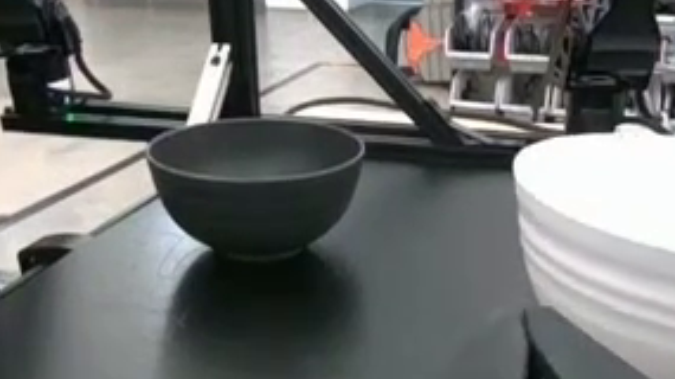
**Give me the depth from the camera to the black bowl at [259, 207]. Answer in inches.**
18.7 in.

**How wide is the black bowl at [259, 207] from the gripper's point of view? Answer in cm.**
12.4 cm.

